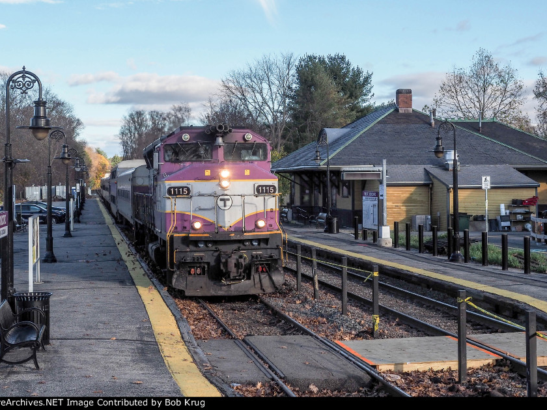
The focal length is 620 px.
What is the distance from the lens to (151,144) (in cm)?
1701

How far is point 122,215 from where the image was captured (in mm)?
33729

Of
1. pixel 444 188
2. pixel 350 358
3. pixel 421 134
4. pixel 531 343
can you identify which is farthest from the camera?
pixel 421 134

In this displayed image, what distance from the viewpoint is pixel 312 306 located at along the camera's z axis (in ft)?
43.4

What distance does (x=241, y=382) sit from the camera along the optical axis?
7743 millimetres

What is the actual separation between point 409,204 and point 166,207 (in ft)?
70.9

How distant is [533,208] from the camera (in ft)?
104

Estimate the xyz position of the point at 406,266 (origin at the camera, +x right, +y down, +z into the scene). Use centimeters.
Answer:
(401, 185, 1851)

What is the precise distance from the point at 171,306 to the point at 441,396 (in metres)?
6.25

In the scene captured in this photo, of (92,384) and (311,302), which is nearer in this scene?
(92,384)

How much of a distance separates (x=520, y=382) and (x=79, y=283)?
10925mm

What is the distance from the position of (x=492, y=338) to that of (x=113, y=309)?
22.5 ft

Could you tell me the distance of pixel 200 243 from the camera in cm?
1322

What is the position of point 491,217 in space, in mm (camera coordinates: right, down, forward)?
(11314, 625, 31760)

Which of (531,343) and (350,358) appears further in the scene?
(350,358)

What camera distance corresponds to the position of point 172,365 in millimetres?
8007

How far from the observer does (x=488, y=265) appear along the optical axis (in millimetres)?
19062

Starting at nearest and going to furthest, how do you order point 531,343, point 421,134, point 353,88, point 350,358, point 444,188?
point 531,343 < point 350,358 < point 444,188 < point 421,134 < point 353,88

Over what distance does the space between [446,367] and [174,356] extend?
12.2ft

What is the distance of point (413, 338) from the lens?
9954mm

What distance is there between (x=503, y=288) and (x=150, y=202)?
30.5 feet

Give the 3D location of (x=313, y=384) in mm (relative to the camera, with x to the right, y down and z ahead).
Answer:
(499, 2240, 7686)

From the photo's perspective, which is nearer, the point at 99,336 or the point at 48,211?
the point at 99,336
